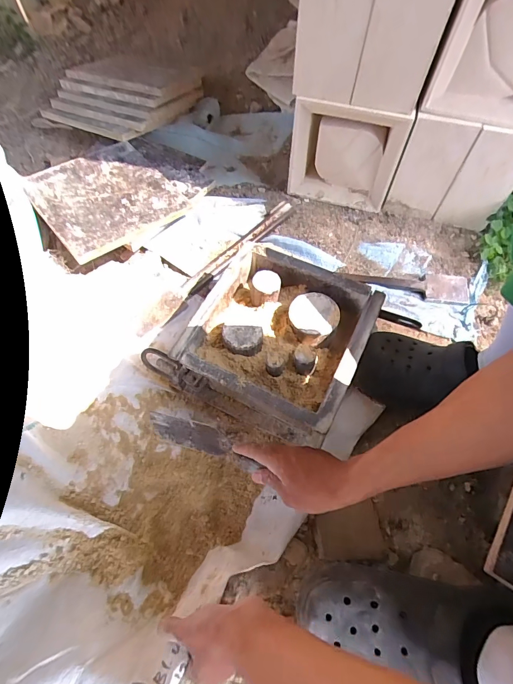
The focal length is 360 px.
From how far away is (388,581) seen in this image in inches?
15.50

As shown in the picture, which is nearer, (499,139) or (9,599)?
(9,599)

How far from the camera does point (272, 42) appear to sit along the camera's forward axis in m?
1.023

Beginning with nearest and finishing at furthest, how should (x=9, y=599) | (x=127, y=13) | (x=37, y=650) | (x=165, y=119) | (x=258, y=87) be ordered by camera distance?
(x=37, y=650) → (x=9, y=599) → (x=165, y=119) → (x=258, y=87) → (x=127, y=13)

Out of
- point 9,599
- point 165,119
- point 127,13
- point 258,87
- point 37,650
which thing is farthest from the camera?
point 127,13

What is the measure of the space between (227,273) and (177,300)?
0.481ft

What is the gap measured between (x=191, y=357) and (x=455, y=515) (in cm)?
43.2

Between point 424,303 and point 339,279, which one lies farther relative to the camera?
point 424,303

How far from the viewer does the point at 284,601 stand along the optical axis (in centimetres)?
45.3

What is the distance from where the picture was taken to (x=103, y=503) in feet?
1.677

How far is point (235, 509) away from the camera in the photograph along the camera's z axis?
517mm

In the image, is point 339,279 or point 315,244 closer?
point 339,279

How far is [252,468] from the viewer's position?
47.4cm

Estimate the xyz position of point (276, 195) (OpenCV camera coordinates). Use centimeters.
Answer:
(4.3, -31.2, 77.7)

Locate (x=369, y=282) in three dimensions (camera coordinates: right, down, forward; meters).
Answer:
(0.212, -0.111, 0.685)

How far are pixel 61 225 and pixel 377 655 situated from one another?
749mm

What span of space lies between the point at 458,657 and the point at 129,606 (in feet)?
1.175

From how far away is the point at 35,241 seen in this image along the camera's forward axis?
70.8cm

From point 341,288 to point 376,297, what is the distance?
53 mm

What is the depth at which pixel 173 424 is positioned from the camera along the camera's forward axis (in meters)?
0.523

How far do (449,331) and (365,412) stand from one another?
242 mm

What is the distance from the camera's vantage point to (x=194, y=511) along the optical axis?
0.506 metres

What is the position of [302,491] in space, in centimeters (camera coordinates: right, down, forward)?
(5.2, 17.0, 41.5)
